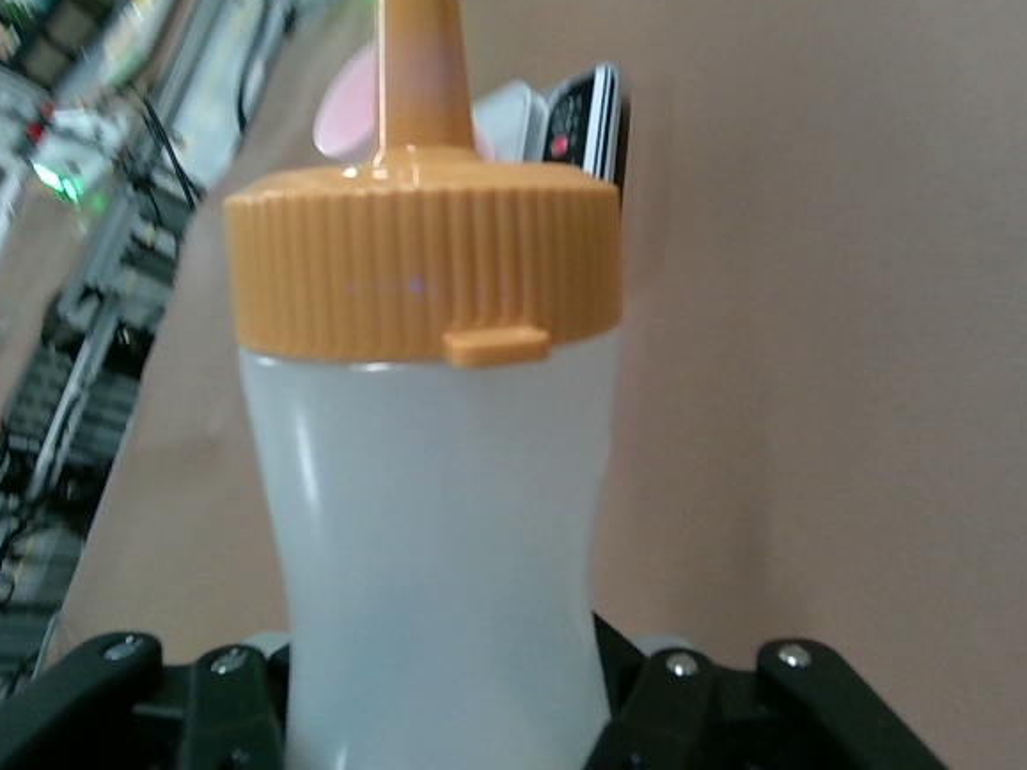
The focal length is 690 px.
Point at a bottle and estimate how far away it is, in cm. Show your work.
Position in the image: (431, 504)
Edge pixels: (240, 344), (619, 344)
Apparent size = 619 - 240 = 379 px
Real size ≈ 4.8 cm
Depth = focal length × real size / apparent size = 690 × 4.8 / 379 = 8.7 cm
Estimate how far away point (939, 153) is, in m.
0.278
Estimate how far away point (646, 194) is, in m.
0.378
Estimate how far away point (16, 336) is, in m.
1.401
